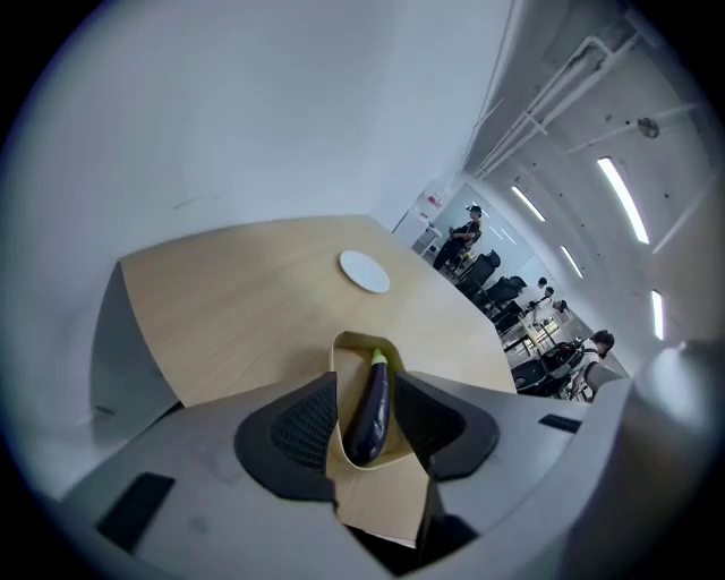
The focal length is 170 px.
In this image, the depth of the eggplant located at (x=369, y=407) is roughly 0.158 meters.
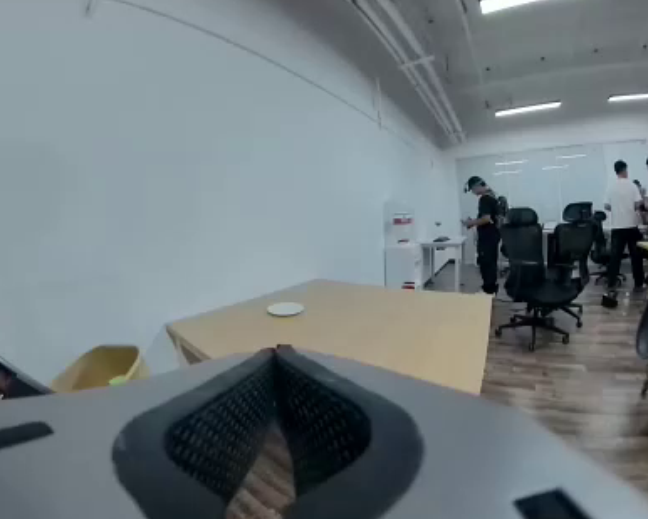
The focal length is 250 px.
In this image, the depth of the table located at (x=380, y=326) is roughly 0.893 meters.
